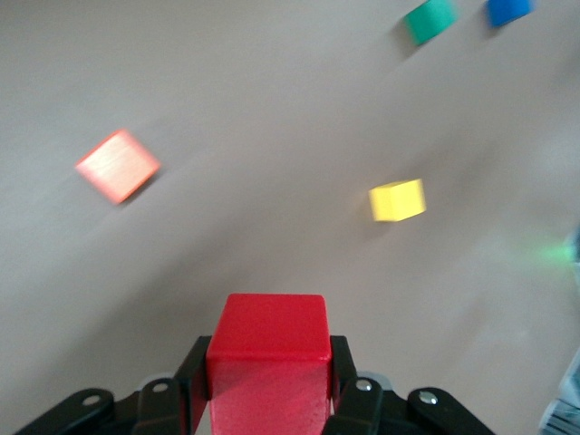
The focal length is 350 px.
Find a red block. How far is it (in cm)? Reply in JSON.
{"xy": [268, 358], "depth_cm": 13.2}
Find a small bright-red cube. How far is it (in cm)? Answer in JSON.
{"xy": [118, 167], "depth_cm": 32.6}
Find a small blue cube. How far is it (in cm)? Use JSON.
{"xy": [502, 14], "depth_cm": 60.1}
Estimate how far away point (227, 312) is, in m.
0.16
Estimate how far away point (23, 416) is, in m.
0.33
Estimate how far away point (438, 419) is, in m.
0.10
